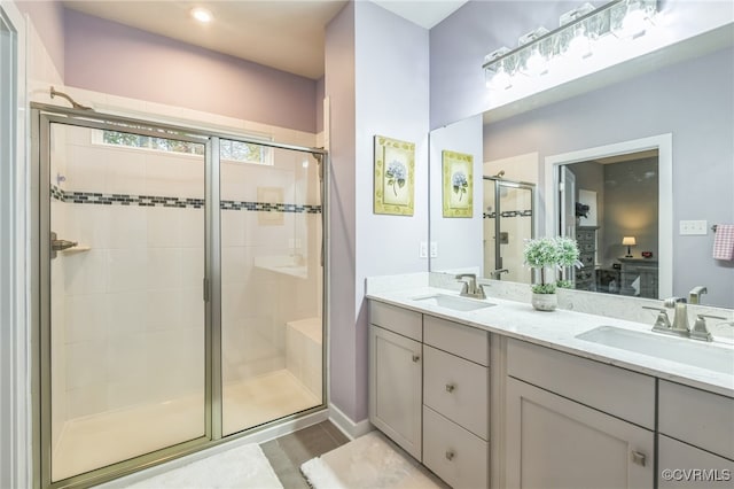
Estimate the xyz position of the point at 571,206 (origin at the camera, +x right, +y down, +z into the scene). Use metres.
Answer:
(1.04, -0.20, 1.65)

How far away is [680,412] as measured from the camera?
2.87 feet

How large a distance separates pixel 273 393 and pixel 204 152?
176cm

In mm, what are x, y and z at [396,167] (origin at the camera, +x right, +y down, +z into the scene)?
(195, -517, 2166)

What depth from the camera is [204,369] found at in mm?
2020

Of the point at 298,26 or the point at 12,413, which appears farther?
the point at 298,26

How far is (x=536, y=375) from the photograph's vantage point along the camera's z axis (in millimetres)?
1190

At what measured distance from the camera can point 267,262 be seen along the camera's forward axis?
2566mm

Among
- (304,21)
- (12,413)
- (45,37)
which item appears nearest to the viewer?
(12,413)

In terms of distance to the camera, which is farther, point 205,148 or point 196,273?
point 196,273

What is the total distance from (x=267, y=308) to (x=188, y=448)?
1.03 meters

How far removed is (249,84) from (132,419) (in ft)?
8.80

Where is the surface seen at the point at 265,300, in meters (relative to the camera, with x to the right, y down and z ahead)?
(-0.81, 0.44, 2.60)

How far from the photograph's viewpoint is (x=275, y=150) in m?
2.47

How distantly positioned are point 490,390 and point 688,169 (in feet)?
3.89

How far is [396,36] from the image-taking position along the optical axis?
7.16ft

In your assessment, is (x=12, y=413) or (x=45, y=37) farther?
(x=45, y=37)

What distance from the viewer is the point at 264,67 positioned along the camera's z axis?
9.44 feet

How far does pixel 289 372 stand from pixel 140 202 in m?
1.67

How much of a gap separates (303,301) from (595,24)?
244 cm

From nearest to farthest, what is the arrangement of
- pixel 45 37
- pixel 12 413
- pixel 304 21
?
1. pixel 12 413
2. pixel 45 37
3. pixel 304 21

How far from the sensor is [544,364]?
117cm

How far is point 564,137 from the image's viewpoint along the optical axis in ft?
5.49
